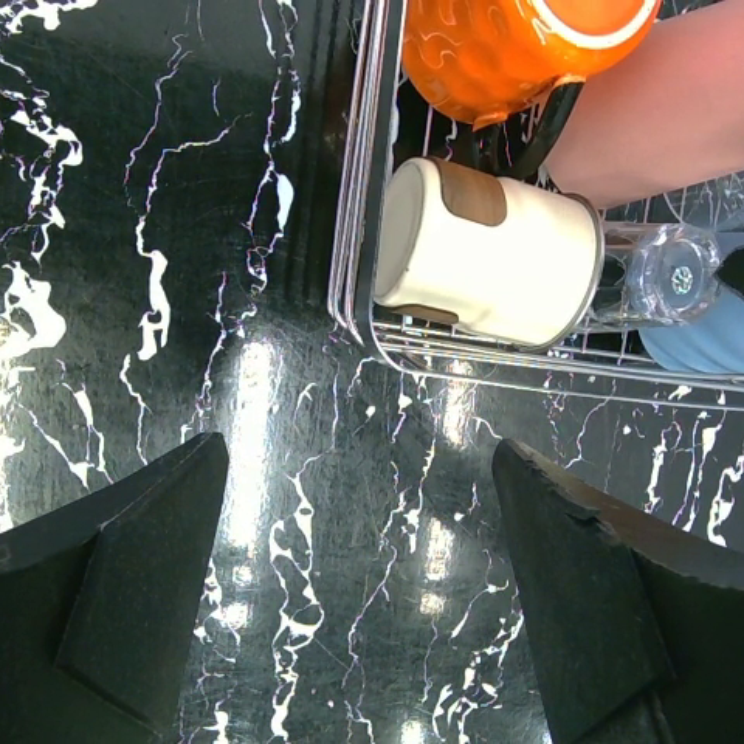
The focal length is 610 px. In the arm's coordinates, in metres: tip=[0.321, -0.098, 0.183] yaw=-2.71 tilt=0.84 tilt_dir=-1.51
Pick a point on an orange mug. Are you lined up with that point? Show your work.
Orange mug: pixel (481, 58)
Spot straight below the gripper: (236, 382)
Error right in the image ≈ 0.086 m
Error up in the image ≈ 0.141 m
Image right, in the arm's axes = (cos(yaw), sin(yaw)) = (cos(-2.71), sin(-2.71)) = (-0.908, -0.418)
Image up, in the arm's axes = (-sin(yaw), cos(yaw)) = (0.418, -0.908)
Move = error right × image right + error up × image up = 0.086 × (-0.908, -0.418) + 0.141 × (0.418, -0.908) = (-0.019, -0.164) m
New position = tip + move = (0.321, -0.098) + (-0.019, -0.164) = (0.302, -0.262) m
Length of the move = √((-0.019)² + (-0.164)²) = 0.165 m
Lined up (within 0.02 m)? 0.165 ≥ 0.02, so no
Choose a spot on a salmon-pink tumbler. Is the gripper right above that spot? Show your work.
Salmon-pink tumbler: pixel (735, 84)
Spot straight below the gripper: (236, 382)
Error right in the image ≈ 0.165 m
Error up in the image ≈ 0.124 m
Image right, in the arm's axes = (cos(yaw), sin(yaw)) = (cos(-2.71), sin(-2.71)) = (-0.908, -0.418)
Image up, in the arm's axes = (-sin(yaw), cos(yaw)) = (0.418, -0.908)
Move = error right × image right + error up × image up = 0.165 × (-0.908, -0.418) + 0.124 × (0.418, -0.908) = (-0.098, -0.182) m
New position = tip + move = (0.321, -0.098) + (-0.098, -0.182) = (0.223, -0.280) m
Length of the move = √((-0.098)² + (-0.182)²) = 0.207 m
Lined up (within 0.02 m)? 0.207 ≥ 0.02, so no
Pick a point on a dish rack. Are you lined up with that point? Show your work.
Dish rack: pixel (585, 368)
Spot straight below the gripper: (236, 382)
Error right in the image ≈ 0.220 m
Error up in the image ≈ 0.003 m
Image right, in the arm's axes = (cos(yaw), sin(yaw)) = (cos(-2.71), sin(-2.71)) = (-0.908, -0.418)
Image up, in the arm's axes = (-sin(yaw), cos(yaw)) = (0.418, -0.908)
Move = error right × image right + error up × image up = 0.220 × (-0.908, -0.418) + 0.003 × (0.418, -0.908) = (-0.199, -0.095) m
New position = tip + move = (0.321, -0.098) + (-0.199, -0.095) = (0.122, -0.193) m
Length of the move = √((-0.199)² + (-0.095)²) = 0.221 m
Lined up (within 0.02 m)? 0.221 ≥ 0.02, so no
